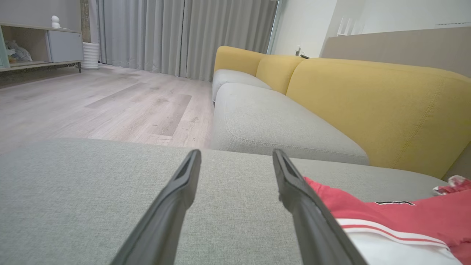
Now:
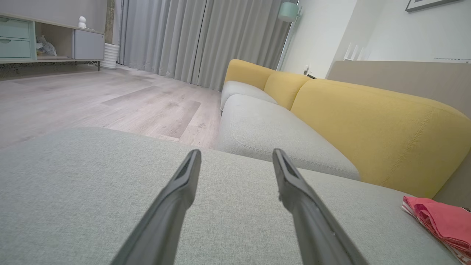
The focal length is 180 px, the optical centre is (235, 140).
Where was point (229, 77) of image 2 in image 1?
[218, 66]
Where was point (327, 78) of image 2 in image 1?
[321, 56]
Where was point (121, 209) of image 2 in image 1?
[85, 257]
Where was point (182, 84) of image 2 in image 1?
[170, 78]
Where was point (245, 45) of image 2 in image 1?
[231, 30]
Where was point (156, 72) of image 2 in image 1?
[142, 68]
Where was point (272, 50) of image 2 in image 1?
[260, 33]
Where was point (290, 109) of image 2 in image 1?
[285, 93]
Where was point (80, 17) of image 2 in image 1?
[52, 17]
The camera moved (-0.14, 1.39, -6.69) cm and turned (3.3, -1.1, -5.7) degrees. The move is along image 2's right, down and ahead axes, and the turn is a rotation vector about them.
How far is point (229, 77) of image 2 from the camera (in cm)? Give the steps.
Match in image 1: (218, 66)
Lens distortion: small
Without the rotation = (218, 66) rotated by (-3.3, 1.1, 5.7) degrees = (229, 77)
Parallax in x = 229 - 229 = 0 px, too small to triangulate
Estimated depth: about 280.3 cm
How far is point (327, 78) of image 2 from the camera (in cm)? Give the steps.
Match in image 1: (321, 56)
Lens distortion: small
Without the rotation = (321, 56) rotated by (-3.3, 1.1, 5.7) degrees = (331, 76)
Parallax in x = 331 - 327 = 4 px, too small to triangulate
Estimated depth: about 178.2 cm
